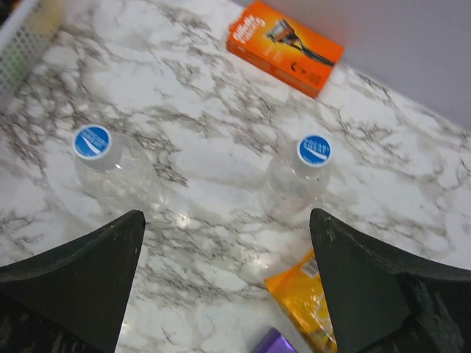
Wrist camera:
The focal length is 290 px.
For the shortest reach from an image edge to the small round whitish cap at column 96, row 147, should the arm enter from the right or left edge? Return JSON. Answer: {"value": "left"}
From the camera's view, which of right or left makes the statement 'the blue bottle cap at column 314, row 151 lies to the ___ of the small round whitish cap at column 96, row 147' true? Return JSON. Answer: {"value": "right"}
